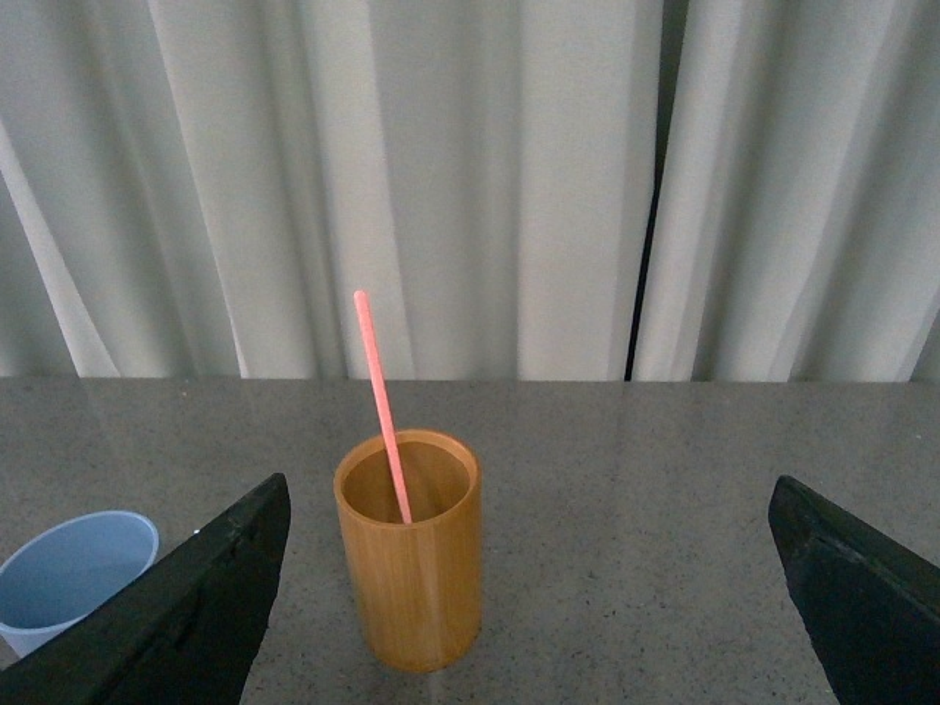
Input: What's the approach-axis offset to the blue cup from the fingertips? [meters] Answer in JSON.
Output: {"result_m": 0.155}
Input: If the gripper were to line up with the blue cup, would it shift left or right? Answer in JSON.
Output: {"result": "left"}
